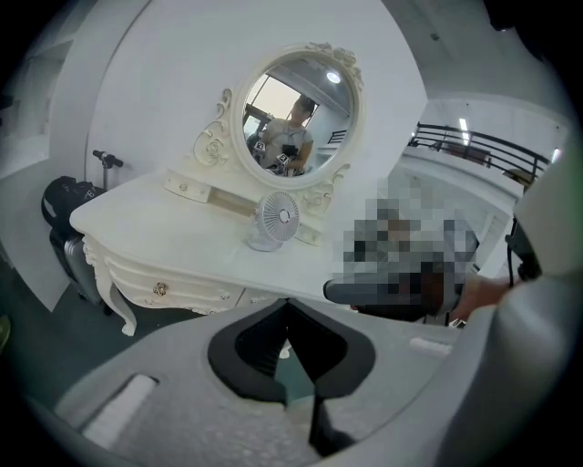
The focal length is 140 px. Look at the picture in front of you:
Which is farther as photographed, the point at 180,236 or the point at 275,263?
the point at 275,263

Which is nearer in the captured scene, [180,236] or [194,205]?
[180,236]

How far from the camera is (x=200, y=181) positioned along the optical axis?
0.396 m

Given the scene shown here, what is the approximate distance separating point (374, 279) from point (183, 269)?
0.321 meters

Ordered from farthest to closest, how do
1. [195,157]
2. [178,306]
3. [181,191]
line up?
[195,157]
[181,191]
[178,306]

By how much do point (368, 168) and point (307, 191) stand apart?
0.382 meters

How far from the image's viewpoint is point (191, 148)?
424 mm

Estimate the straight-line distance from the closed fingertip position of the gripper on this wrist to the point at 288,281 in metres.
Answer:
0.270

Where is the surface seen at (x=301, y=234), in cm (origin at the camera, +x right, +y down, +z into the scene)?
(5.2, 1.3, 61.4)

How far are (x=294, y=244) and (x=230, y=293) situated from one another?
31.3 centimetres

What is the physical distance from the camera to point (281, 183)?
1.905 feet

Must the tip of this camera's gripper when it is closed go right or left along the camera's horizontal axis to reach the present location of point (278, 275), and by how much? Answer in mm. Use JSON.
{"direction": "left", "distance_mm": 41}

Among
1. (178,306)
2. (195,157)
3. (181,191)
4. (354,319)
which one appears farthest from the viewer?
(195,157)

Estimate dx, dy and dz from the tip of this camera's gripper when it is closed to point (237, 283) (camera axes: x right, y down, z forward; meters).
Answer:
(-0.127, 0.062, 0.176)

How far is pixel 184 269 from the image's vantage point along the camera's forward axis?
233 mm

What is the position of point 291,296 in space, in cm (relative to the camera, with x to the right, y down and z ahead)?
(0.2, 17.5, 35.0)

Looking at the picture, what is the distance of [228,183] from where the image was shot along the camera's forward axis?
0.528 m

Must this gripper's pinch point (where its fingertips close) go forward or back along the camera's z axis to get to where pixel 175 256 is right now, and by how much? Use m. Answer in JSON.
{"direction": "forward", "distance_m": 0.128}

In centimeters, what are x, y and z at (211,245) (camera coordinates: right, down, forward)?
(-20.1, 3.6, 32.3)

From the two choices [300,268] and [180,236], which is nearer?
[180,236]

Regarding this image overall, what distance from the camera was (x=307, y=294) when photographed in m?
0.362

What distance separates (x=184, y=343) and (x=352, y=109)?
829 mm

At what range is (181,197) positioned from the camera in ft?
1.327

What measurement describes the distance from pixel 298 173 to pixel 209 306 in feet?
2.009

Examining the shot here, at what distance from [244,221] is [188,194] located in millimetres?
226

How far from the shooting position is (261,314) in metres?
0.078

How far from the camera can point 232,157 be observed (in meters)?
0.485
